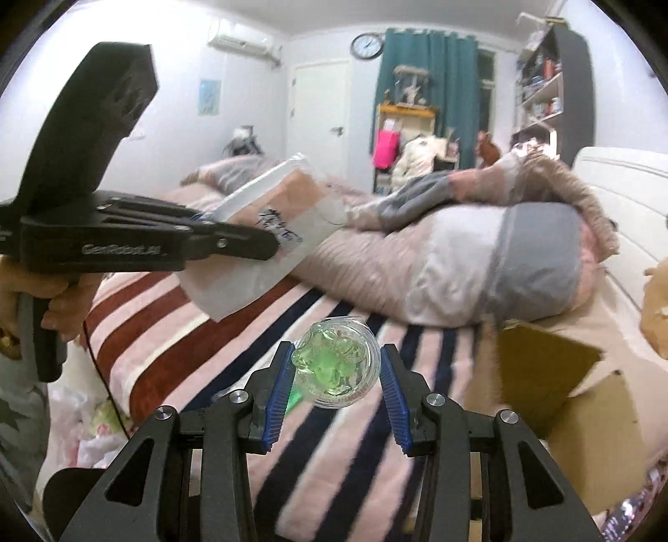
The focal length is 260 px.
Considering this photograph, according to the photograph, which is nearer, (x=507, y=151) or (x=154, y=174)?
(x=154, y=174)

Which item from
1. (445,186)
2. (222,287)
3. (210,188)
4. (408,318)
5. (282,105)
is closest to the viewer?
(222,287)

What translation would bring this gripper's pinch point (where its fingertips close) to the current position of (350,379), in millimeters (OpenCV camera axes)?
(7, 8, -13)

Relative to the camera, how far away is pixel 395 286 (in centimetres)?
44.5

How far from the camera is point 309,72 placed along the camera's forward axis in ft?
8.398

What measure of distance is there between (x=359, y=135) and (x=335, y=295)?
116.78 inches

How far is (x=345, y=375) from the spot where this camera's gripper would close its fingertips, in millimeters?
15

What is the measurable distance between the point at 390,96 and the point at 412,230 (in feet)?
8.909

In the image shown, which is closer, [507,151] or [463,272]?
[463,272]

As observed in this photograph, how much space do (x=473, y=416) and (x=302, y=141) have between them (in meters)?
3.681

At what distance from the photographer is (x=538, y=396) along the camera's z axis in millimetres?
189

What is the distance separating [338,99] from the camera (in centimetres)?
264.3

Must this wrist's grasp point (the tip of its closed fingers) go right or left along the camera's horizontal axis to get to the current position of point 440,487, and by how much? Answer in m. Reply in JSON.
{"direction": "right", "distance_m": 0.024}

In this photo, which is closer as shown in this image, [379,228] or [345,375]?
[345,375]

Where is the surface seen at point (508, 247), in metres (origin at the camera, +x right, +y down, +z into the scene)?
(0.315, -0.068, 0.380)

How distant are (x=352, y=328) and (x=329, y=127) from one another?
344.1 cm

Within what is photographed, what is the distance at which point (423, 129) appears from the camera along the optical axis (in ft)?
7.709

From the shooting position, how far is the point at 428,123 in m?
2.285

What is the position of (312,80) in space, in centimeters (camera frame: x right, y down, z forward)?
(-26.9, -271.6, 261.9)

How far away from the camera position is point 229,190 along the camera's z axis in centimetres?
73.9

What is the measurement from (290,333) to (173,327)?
218 millimetres

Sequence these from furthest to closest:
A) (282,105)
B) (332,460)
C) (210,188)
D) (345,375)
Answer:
(282,105) → (210,188) → (332,460) → (345,375)

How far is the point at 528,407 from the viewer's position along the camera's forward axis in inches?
7.84

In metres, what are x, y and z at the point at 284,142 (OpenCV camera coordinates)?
(-0.688, -1.991, 3.171)

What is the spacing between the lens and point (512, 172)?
0.481 metres

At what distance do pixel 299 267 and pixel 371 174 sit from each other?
112.01 inches

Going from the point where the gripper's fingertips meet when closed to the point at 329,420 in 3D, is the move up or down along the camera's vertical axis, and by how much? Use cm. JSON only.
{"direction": "down", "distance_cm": 13.0}
